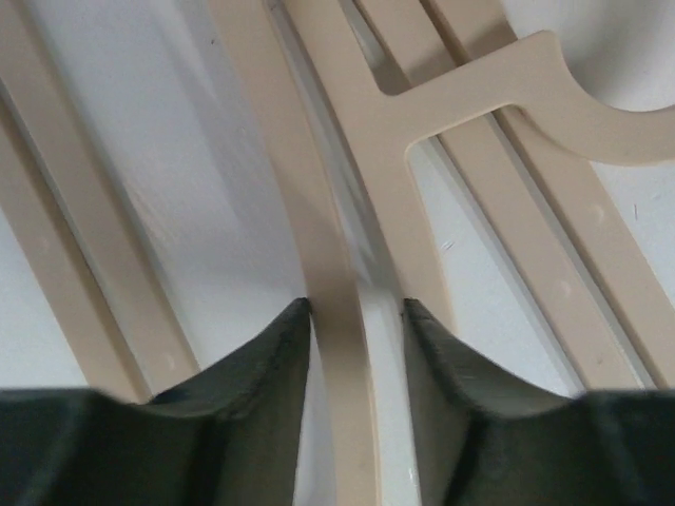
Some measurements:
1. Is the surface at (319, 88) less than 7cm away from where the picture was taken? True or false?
False
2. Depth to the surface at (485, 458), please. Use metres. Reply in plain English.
From the viewpoint of this photo, the surface at (485, 458) is 0.052m away.
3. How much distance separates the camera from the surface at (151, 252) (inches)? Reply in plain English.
From where the picture was taken, the surface at (151, 252) is about 6.6in away.
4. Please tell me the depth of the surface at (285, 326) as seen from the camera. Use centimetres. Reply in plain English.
The depth of the surface at (285, 326) is 11.5cm.
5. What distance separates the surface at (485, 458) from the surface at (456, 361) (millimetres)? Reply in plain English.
The distance of the surface at (485, 458) from the surface at (456, 361) is about 39mm.
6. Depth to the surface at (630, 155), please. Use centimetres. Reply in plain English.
The camera is separated from the surface at (630, 155) by 12.9cm.
